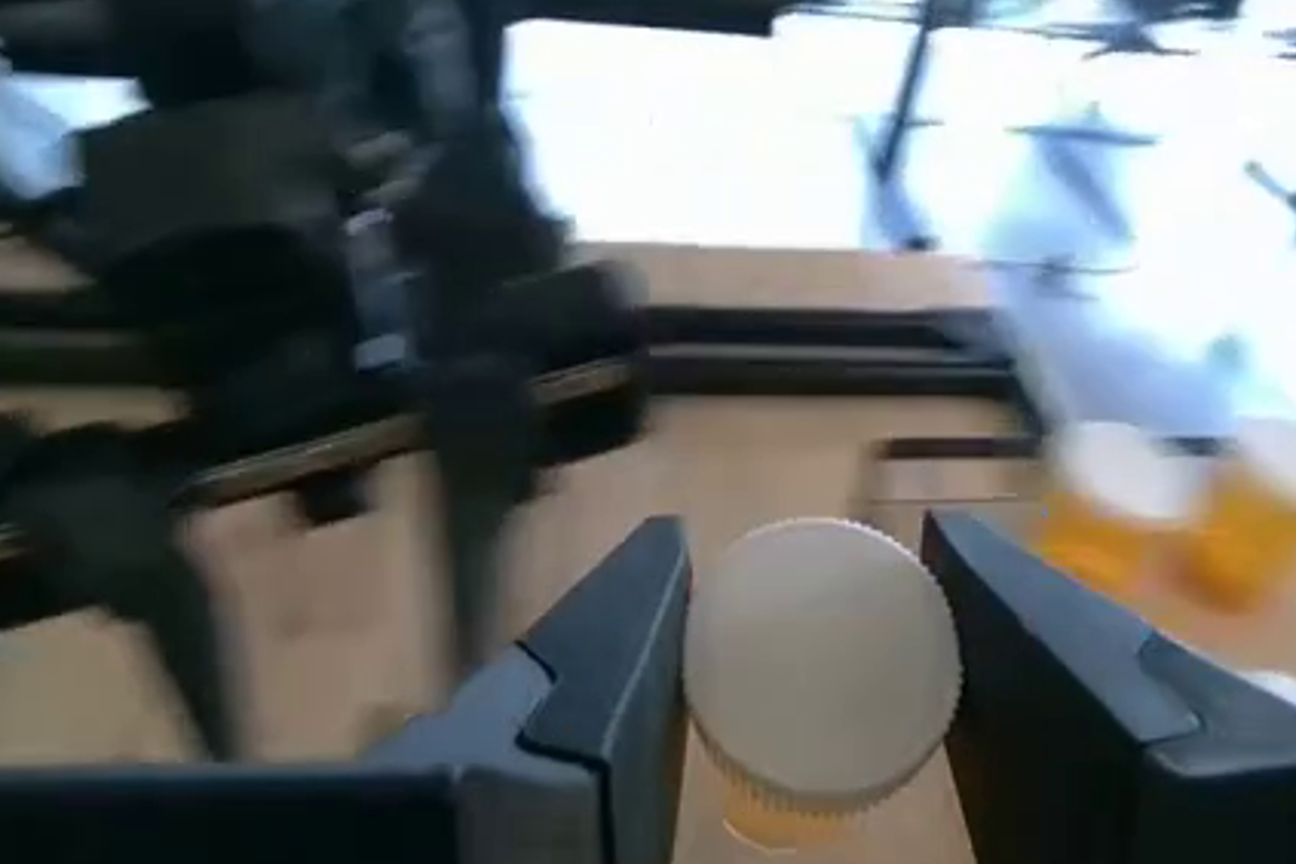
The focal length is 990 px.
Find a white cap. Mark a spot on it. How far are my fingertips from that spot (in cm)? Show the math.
Where the fingertips would meet: at (817, 556), depth ~ 10.9 cm
White cap: at (816, 629), depth ~ 8.7 cm
Forward = object depth - fingertip depth = 8.7 - 10.9 = -2.2 cm
Right of the fingertips ~ -0.2 cm
Down from the fingertips ~ 0.3 cm
Distance = sqrt(forward**2 + right**2 + down**2) = sqrt((-2.2)**2 + (-0.2)**2 + 0.3**2) = 2.2 cm
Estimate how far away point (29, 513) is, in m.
0.213
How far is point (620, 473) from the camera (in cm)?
58.9
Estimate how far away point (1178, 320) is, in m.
2.461
